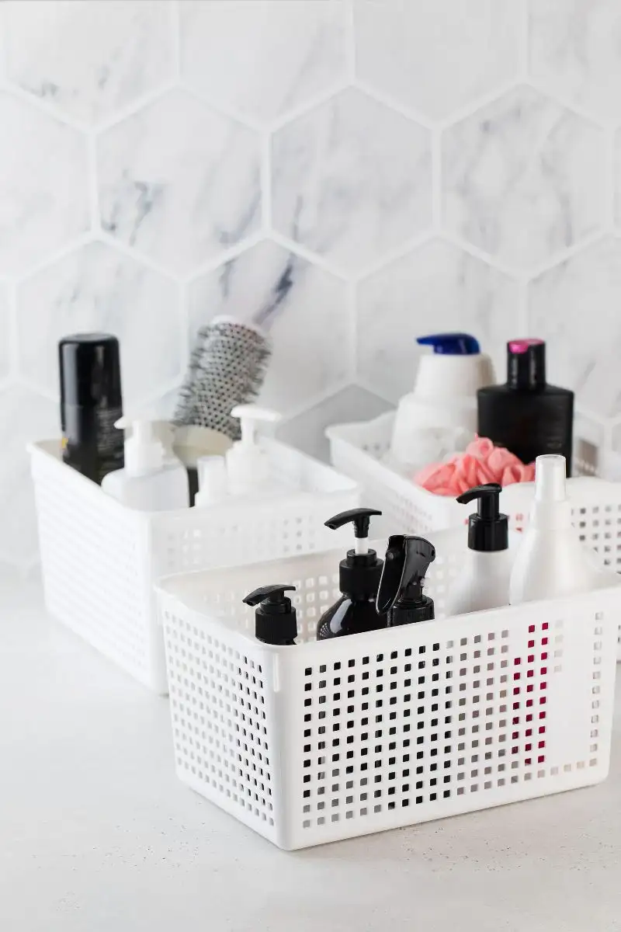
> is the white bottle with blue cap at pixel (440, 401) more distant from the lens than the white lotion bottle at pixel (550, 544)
yes
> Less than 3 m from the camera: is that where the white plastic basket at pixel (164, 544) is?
yes
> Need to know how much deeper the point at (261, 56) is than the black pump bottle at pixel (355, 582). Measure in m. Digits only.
0.38
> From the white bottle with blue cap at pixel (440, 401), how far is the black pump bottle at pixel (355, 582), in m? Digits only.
0.35
